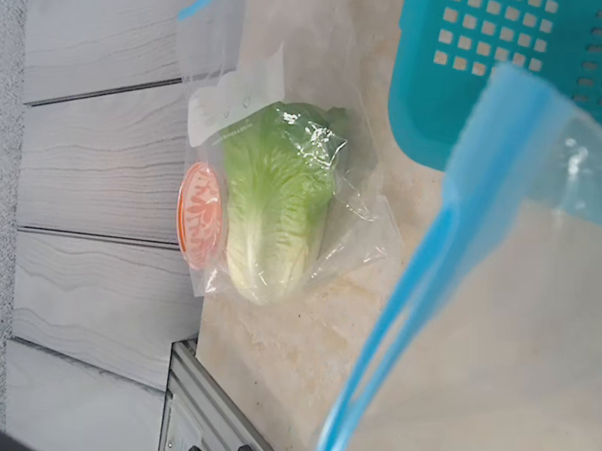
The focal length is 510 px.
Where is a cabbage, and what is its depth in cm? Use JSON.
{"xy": [282, 145], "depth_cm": 39.9}
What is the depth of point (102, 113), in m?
0.578
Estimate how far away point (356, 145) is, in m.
0.421
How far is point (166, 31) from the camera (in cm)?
58.4
